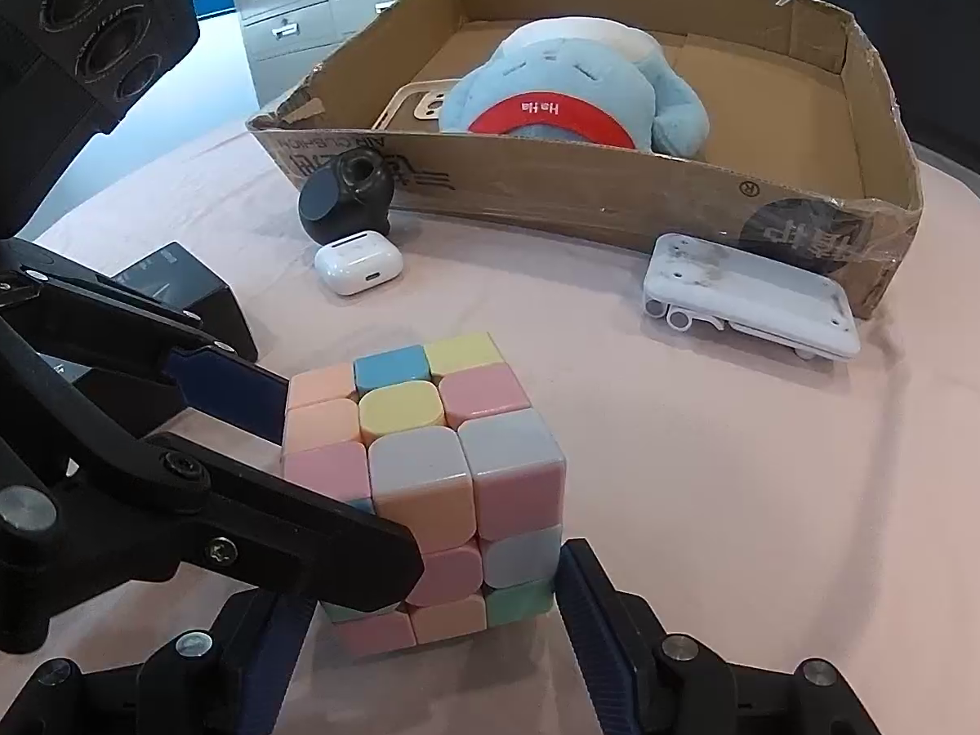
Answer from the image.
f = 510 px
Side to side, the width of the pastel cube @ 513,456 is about 1.7 cm.
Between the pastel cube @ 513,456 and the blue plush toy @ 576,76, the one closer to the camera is the pastel cube.
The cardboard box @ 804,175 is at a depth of 24.9 cm.
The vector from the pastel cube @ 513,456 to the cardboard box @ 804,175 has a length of 33.7 cm.
